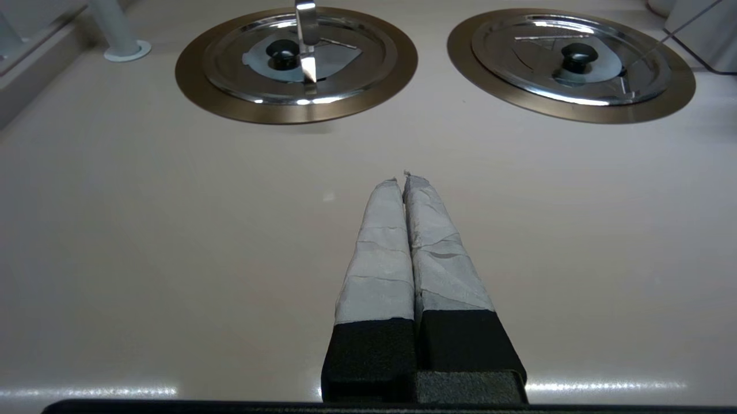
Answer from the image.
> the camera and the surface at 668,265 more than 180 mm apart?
yes
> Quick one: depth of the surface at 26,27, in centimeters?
around 48.2 cm
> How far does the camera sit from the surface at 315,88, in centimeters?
around 42.3 cm
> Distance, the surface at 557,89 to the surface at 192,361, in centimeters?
around 44.6 cm
